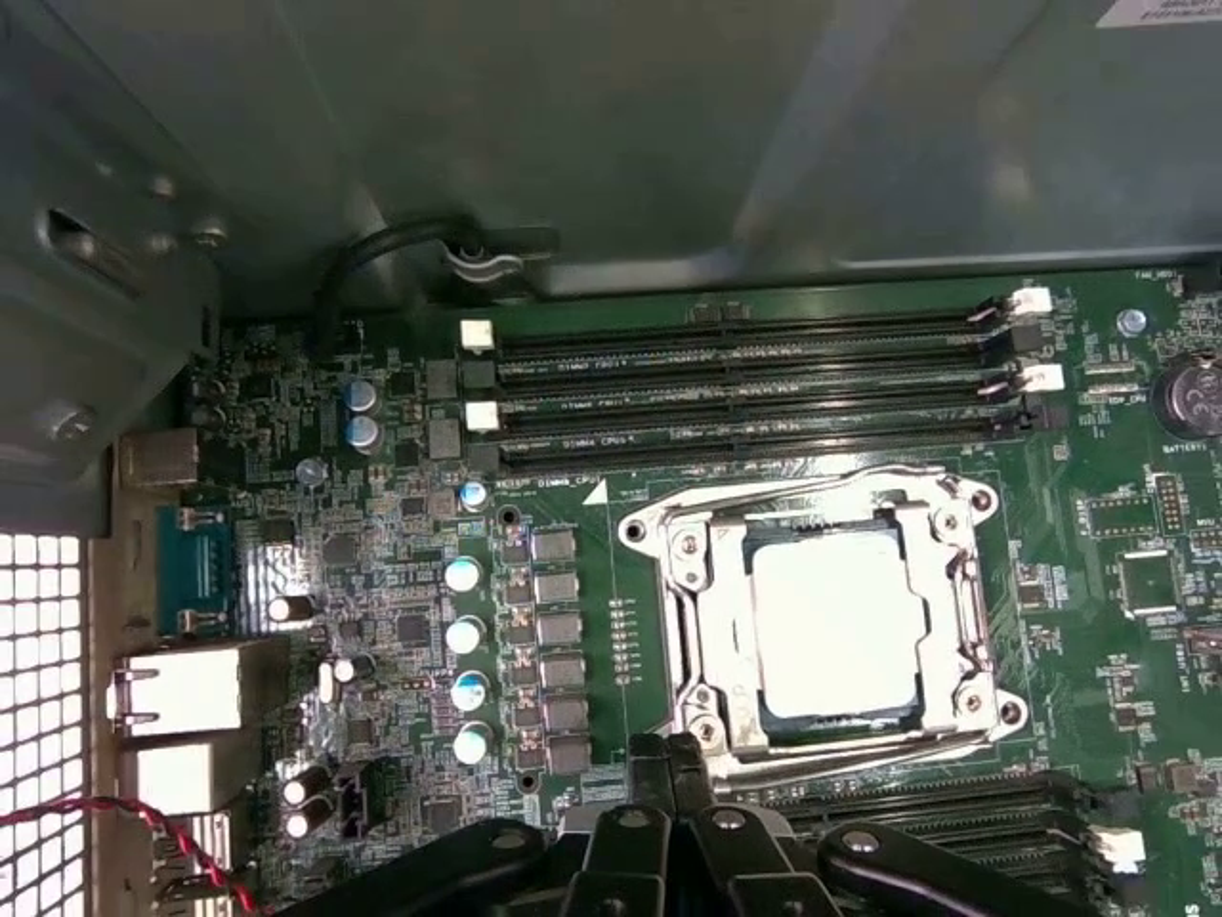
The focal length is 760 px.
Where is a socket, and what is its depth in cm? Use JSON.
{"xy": [697, 633], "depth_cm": 18.9}
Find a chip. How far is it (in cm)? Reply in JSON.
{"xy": [835, 619], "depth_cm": 18.8}
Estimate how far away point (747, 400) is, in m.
0.20
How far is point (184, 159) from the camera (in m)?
0.12
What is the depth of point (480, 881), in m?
0.09
